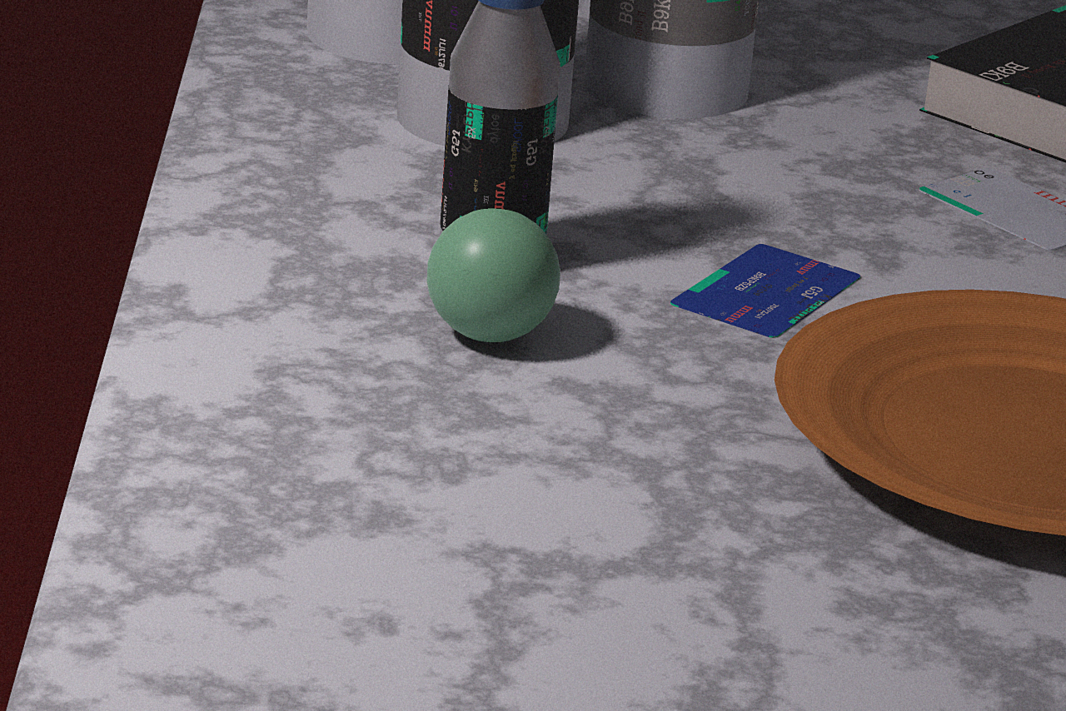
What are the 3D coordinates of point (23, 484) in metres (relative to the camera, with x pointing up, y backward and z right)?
(-0.119, -2.523, -0.468)

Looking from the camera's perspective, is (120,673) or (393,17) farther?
(393,17)

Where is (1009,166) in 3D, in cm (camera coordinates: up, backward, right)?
(9.6, -139.6, 24.3)

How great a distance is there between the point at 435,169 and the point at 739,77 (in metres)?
0.190

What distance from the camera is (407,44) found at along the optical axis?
1366mm

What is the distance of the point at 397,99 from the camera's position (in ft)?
4.590

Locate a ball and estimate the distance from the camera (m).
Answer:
(493, 275), 1.137 m

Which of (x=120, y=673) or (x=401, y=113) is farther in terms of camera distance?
(x=401, y=113)

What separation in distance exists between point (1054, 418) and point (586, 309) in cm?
21.1

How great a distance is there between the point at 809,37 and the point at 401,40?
0.930ft

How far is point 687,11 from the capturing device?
139.8 centimetres

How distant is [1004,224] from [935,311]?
147mm

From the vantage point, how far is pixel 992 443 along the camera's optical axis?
111.2 centimetres

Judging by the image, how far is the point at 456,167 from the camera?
1.214 metres

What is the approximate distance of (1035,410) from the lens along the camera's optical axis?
1.141 metres

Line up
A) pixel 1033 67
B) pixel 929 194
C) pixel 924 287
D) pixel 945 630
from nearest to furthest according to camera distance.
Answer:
pixel 945 630 → pixel 924 287 → pixel 929 194 → pixel 1033 67

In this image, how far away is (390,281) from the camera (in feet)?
4.001

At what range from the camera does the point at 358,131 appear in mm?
1377
